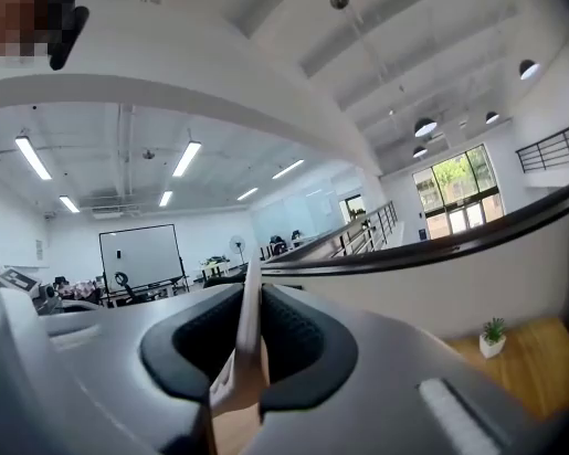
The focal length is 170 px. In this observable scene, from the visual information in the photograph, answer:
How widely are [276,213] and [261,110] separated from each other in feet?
17.184

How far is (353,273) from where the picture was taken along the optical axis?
0.546m

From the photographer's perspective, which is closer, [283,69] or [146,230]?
[283,69]

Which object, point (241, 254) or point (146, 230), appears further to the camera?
point (241, 254)

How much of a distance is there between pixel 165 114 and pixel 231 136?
1.600 m

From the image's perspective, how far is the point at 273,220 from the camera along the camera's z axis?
650.1 centimetres

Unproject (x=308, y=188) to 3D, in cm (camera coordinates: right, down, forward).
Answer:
(87.6, -136.6, 580.3)

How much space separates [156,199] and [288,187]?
4726mm

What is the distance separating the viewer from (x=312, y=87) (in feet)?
8.444

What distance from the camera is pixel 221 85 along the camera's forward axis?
92.5 cm

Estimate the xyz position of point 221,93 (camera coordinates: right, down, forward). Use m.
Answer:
(-0.423, -0.960, 0.913)

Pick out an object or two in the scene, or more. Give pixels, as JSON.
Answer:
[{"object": "thin plate", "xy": [249, 316]}]

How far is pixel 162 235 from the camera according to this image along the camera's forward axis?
90.79 inches

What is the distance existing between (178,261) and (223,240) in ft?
12.163

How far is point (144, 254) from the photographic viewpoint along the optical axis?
2.034m

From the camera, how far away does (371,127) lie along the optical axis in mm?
4590

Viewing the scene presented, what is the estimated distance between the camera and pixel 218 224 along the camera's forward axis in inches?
237.15
